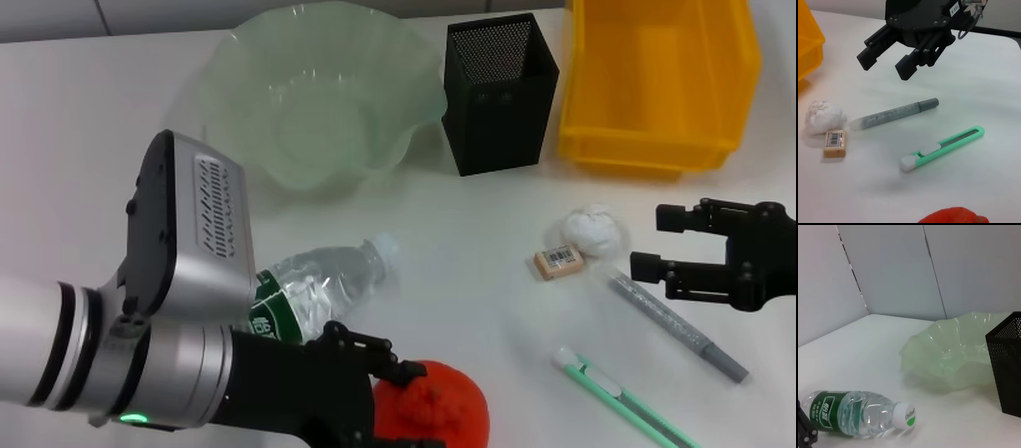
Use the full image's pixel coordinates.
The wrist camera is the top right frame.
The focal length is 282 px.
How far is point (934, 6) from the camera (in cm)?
26.2
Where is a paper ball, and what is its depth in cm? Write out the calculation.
Position in the image: (823, 116)
Edges: (825, 101), (825, 132)
Size in pixels = 132 - 101 = 31 px
Actual size ≈ 3.7 cm
Depth = focal length × actual size / size in pixels = 282 × 3.7 / 31 = 33.7 cm
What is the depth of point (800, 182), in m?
0.28
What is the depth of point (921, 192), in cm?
28.3
